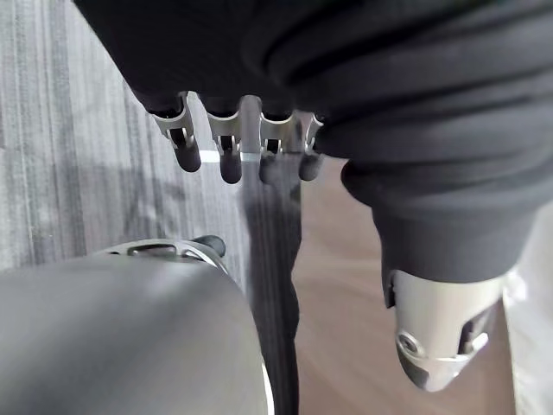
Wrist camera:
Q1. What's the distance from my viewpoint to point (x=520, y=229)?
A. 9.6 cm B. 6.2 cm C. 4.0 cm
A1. B. 6.2 cm

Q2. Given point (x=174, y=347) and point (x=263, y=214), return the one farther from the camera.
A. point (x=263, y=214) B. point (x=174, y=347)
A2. A. point (x=263, y=214)

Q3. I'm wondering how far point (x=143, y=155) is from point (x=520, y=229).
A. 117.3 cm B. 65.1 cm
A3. B. 65.1 cm

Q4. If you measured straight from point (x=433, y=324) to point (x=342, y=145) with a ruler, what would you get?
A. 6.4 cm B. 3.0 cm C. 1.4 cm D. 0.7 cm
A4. A. 6.4 cm

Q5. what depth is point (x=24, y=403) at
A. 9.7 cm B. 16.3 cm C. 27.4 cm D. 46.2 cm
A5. A. 9.7 cm

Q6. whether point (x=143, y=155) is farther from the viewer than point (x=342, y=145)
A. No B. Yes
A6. B. Yes

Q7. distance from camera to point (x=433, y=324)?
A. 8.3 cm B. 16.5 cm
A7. A. 8.3 cm

